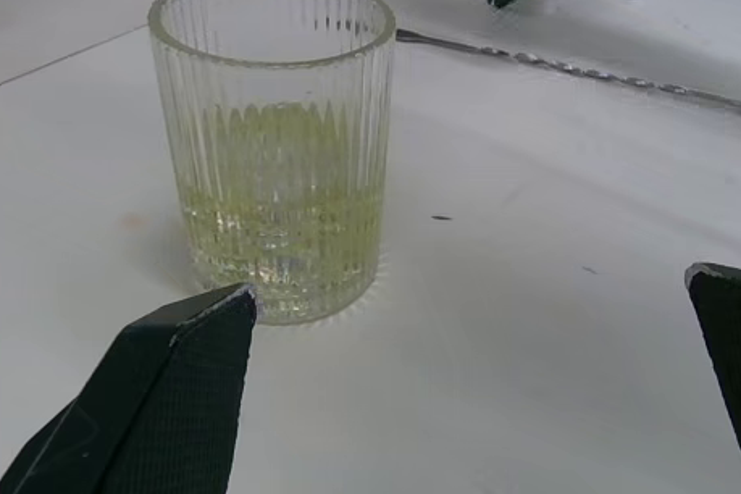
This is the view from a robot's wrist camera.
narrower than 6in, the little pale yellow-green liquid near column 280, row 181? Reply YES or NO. YES
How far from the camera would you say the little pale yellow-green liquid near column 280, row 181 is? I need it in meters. It's roughly 0.186m from the lens.
